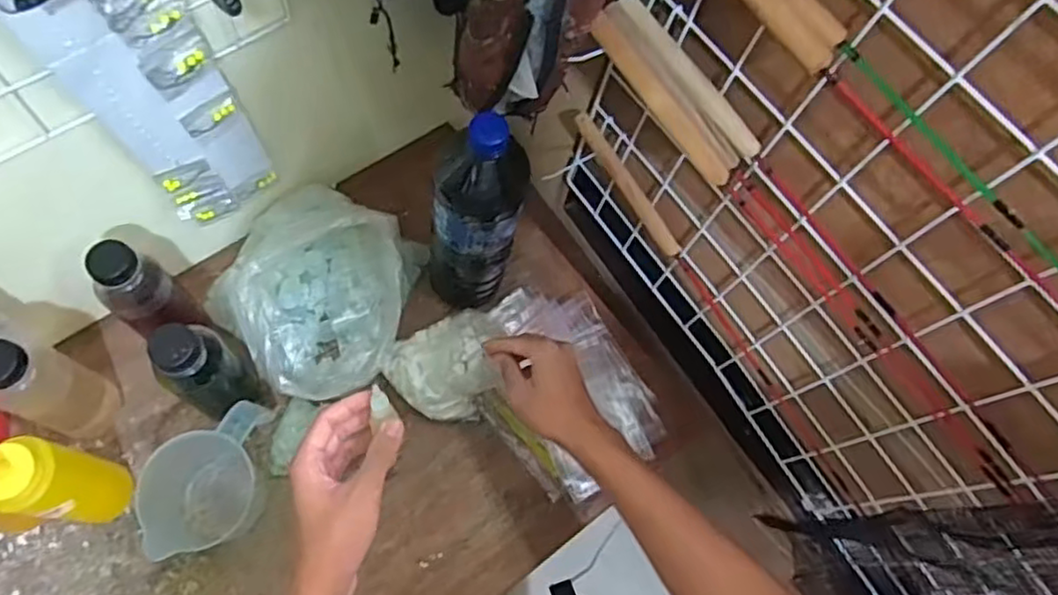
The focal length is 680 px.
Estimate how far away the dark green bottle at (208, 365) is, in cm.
64.2
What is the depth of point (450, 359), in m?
0.674
